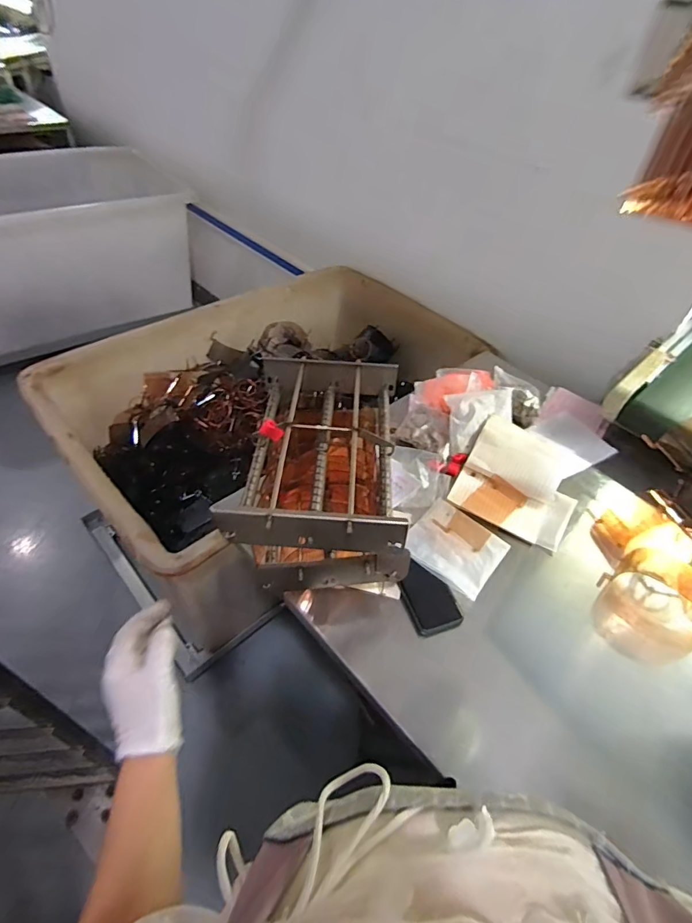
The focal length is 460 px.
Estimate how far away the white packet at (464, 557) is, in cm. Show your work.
Endpoints: (415, 523), (492, 575)
Real size: about 15.7 cm
Size in pixels = sqrt((492 - 415)^2 + (575 - 523)^2) = 93 px
Depth = focal length * real size / size in pixels = 460 * 15.7 / 93 = 77.7 cm
